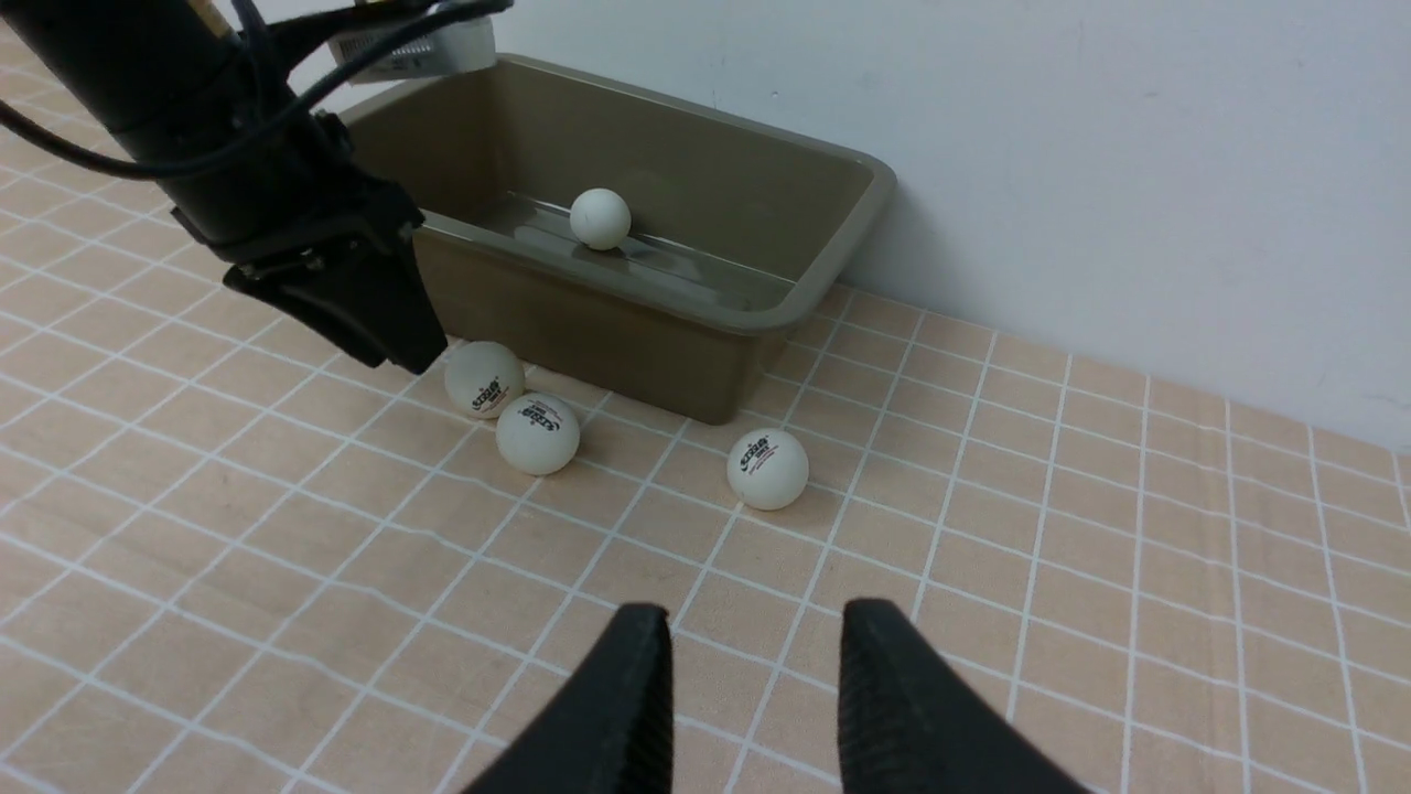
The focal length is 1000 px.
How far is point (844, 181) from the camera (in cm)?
62.4
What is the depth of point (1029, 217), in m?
0.62
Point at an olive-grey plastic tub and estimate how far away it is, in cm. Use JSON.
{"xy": [658, 318], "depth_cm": 48.7}
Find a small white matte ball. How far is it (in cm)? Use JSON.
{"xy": [482, 367], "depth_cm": 50.3}
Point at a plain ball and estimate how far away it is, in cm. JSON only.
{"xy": [600, 216], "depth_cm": 64.6}
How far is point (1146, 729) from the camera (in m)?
0.42
